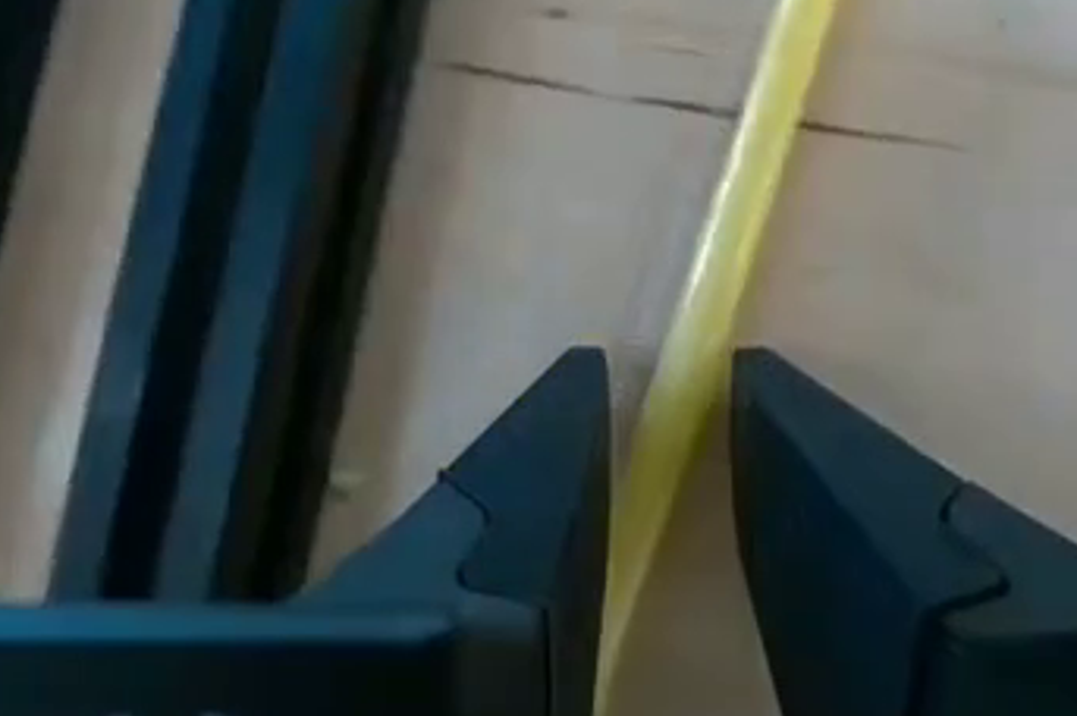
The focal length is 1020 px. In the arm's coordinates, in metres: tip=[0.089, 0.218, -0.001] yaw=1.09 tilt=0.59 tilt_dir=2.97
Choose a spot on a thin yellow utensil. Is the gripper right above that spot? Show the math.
Thin yellow utensil: pixel (689, 387)
Spot straight below the gripper: (682, 405)
Offset right in the picture ≈ 0.001 m
Offset up in the picture ≈ 0.002 m
Picture right, in the arm's axes = (cos(yaw), sin(yaw)) = (cos(1.09), sin(1.09)) = (0.462, 0.887)
Picture up, in the arm's axes = (-sin(yaw), cos(yaw)) = (-0.887, 0.462)
Move = offset right × picture right + offset up × picture up = 0.001 × (0.462, 0.887) + 0.002 × (-0.887, 0.462) = (-0.001, 0.002) m
Goal = tip + move = (0.089, 0.218) + (-0.001, 0.002) = (0.088, 0.220) m
Distance to move = √((-0.001)² + 0.002²) = 0.002 m
Lined up (within 0.02 m)? 0.002 < 0.02, so yes
